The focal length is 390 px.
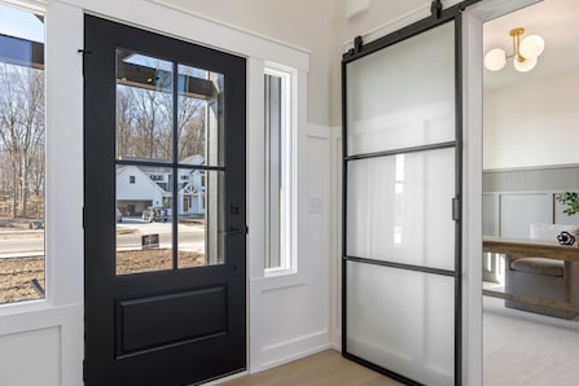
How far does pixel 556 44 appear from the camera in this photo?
413 cm

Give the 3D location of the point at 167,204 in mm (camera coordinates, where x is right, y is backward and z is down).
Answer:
(-726, -2403, 71)

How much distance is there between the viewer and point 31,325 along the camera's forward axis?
6.42 ft

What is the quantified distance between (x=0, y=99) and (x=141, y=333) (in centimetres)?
140

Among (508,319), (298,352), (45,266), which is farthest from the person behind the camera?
(508,319)

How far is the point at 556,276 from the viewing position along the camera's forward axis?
3665 millimetres

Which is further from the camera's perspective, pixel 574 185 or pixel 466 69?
pixel 574 185

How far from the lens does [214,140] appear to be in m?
2.59

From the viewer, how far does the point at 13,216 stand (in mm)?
2016

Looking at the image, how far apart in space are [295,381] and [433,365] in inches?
35.3

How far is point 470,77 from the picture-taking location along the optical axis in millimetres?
2211

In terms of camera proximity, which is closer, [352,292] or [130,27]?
[130,27]

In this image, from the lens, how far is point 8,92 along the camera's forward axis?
2.04 metres

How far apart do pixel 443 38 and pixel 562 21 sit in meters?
2.23

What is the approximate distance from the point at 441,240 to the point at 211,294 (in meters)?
1.49

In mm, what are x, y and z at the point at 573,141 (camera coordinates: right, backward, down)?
(3733, -4881, -669)

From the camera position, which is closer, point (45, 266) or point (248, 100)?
point (45, 266)

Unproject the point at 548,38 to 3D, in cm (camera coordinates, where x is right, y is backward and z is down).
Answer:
(274, -399, -163)

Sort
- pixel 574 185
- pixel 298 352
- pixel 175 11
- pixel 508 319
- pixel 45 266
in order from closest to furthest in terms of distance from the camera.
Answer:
pixel 45 266 < pixel 175 11 < pixel 298 352 < pixel 508 319 < pixel 574 185

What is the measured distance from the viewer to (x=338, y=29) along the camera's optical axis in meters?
3.18

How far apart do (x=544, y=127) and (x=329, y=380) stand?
4736mm

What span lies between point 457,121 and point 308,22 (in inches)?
58.9

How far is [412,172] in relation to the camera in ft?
8.26
